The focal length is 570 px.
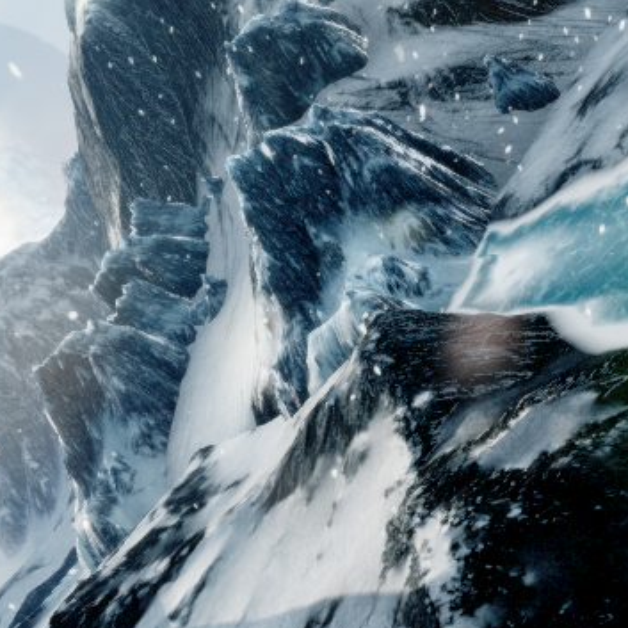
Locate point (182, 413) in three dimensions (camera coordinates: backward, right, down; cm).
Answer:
(-2197, -499, 384)

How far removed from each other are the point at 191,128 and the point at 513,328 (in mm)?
32592

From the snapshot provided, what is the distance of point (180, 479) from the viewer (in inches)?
708

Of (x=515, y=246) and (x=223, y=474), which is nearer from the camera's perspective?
(x=515, y=246)

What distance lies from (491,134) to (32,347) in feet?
206

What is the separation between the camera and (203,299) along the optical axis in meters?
27.0

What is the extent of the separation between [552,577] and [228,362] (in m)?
18.2

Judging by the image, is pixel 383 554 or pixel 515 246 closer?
pixel 383 554

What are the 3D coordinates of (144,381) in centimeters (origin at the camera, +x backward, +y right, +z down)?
(-2368, -686, 281)

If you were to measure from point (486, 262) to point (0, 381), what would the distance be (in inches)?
2682

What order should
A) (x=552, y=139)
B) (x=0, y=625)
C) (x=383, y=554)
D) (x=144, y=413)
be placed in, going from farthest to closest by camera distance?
(x=0, y=625)
(x=144, y=413)
(x=552, y=139)
(x=383, y=554)

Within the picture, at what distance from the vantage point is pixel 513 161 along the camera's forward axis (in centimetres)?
1506

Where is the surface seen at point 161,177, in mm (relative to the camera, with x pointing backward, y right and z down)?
(-36470, -9405, -8439)

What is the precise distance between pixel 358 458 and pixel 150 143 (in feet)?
113

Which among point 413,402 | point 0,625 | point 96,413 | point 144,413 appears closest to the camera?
point 413,402

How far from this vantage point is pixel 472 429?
5.41 m

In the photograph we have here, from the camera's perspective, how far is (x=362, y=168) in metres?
15.3

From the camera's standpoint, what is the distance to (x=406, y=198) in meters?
14.1

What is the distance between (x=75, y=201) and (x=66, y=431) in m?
56.8

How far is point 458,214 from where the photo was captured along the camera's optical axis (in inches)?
531

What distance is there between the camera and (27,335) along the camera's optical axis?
219ft

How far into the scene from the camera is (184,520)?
526 inches

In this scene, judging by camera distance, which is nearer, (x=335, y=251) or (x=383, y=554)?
(x=383, y=554)
